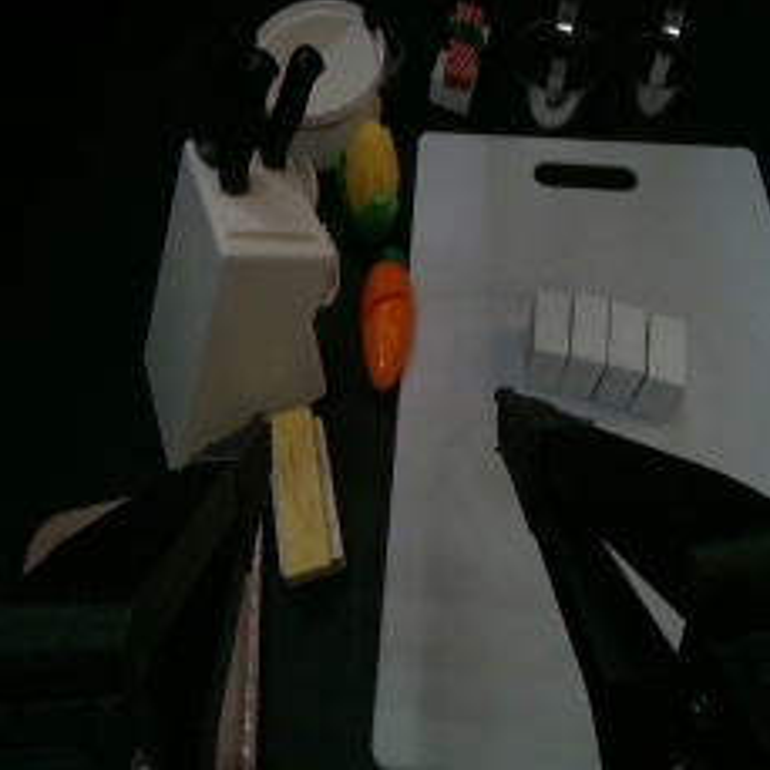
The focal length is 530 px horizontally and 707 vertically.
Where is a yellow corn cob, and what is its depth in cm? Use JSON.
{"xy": [371, 166], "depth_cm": 36.9}
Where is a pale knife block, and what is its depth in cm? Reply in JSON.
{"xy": [223, 307], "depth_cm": 26.2}
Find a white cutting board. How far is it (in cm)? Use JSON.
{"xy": [475, 314], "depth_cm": 37.3}
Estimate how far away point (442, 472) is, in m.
0.327
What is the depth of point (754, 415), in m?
0.331
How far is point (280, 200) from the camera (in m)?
0.283
